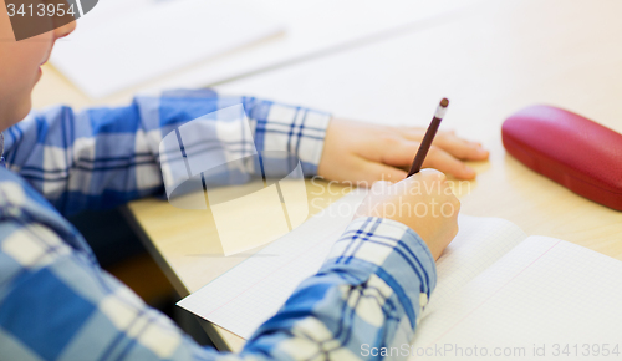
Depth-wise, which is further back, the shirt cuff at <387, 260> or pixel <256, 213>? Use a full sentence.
In terms of distance to the camera, between the shirt cuff at <387, 260> and pixel <256, 213> the larger belongs to pixel <256, 213>.
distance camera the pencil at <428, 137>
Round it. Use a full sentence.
From where the picture was taken, the pencil at <428, 137> is about 63 cm away.
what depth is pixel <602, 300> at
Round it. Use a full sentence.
The camera is separated from pixel <602, 300> by 56 cm.
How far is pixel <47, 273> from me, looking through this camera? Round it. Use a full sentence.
Pixel <47, 273> is at a depth of 49 cm.
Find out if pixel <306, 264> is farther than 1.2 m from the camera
no
